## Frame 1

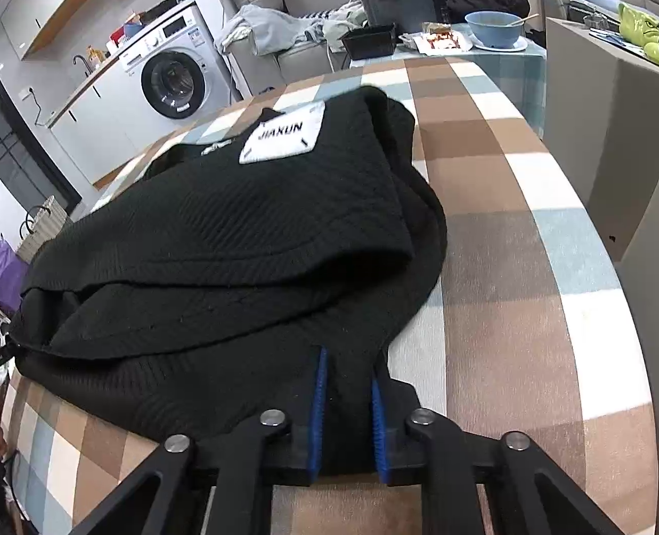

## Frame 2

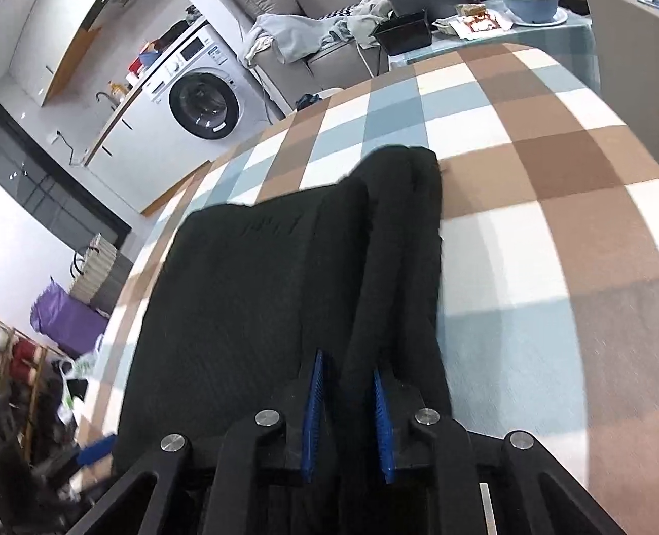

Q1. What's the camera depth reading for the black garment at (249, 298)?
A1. 20.9 cm

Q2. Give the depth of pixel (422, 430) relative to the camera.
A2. 7.0 cm

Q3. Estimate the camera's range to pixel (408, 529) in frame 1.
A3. 8.8 cm

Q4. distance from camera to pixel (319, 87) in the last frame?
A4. 145.7 cm

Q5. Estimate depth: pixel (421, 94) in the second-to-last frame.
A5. 30.5 cm

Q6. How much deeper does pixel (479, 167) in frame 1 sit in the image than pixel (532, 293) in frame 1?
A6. 6.8 cm

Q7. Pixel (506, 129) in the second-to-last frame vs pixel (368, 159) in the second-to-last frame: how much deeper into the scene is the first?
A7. 8.5 cm

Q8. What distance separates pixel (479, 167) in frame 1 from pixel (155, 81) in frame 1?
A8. 222.1 cm

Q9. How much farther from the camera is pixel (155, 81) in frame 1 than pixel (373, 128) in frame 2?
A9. 127.1 cm

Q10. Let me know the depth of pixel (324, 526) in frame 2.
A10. 9.0 cm

